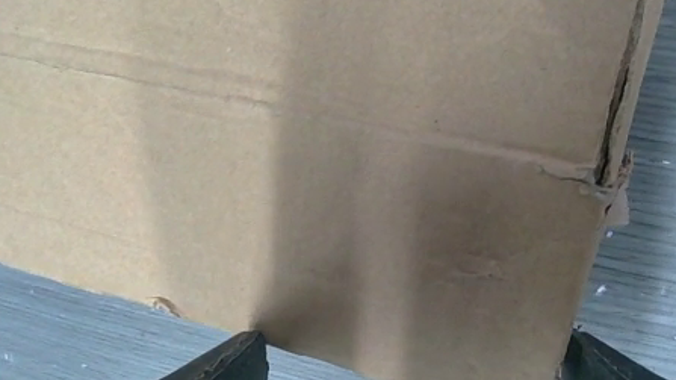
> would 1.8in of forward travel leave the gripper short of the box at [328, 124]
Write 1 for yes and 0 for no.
0
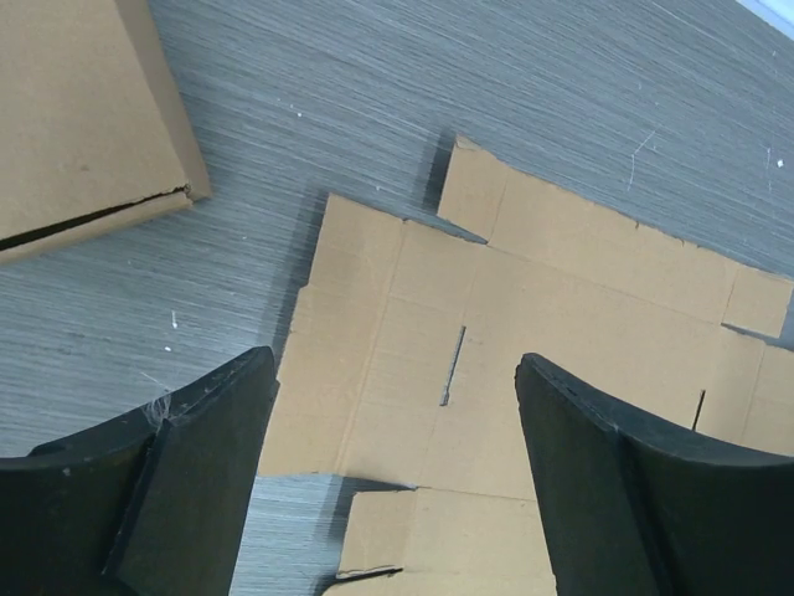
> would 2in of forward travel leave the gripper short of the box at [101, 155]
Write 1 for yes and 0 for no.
1
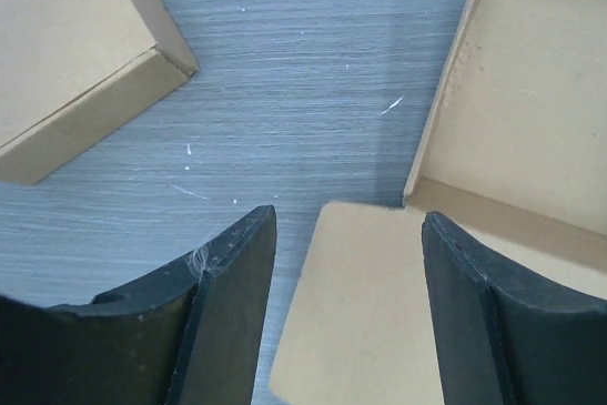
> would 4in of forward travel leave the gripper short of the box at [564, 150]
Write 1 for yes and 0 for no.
1
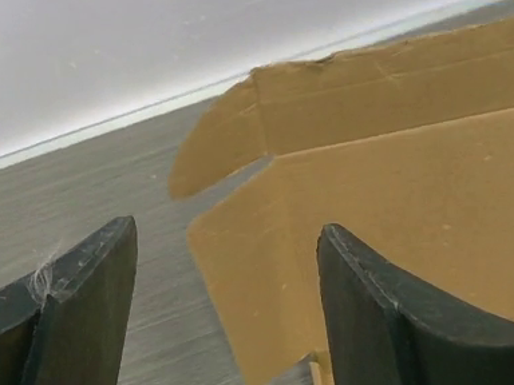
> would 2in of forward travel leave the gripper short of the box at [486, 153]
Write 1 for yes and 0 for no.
1
